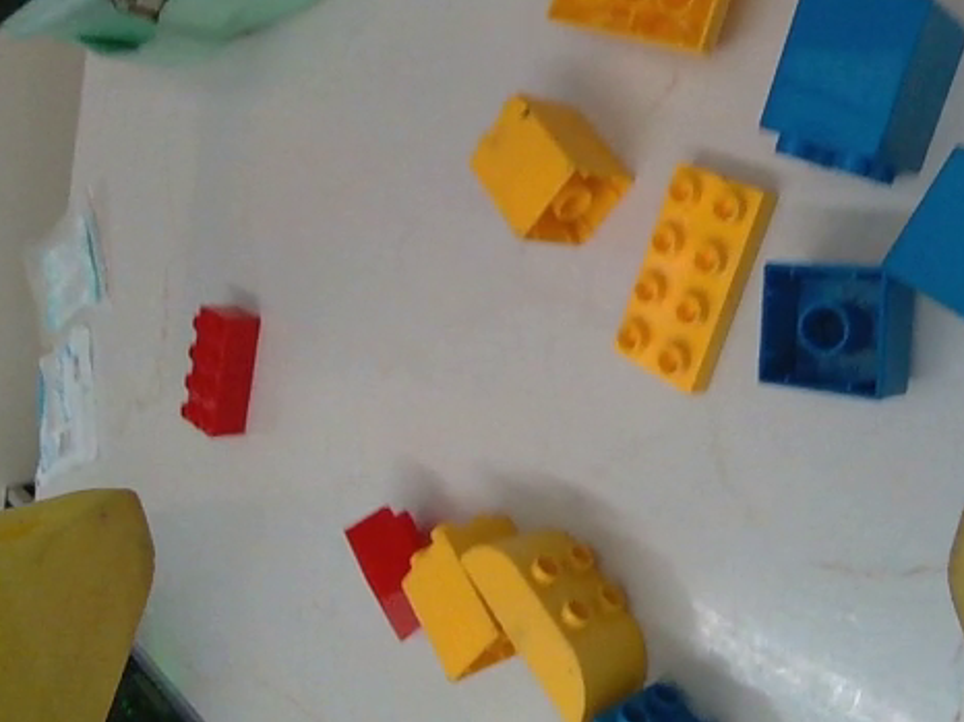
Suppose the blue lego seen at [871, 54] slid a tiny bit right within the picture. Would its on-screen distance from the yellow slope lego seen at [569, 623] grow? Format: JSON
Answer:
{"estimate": "yes"}
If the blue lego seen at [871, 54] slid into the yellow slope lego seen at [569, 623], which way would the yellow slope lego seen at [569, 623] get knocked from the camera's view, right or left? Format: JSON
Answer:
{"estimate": "left"}
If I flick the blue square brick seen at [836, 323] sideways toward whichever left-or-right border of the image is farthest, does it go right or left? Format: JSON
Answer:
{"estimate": "left"}
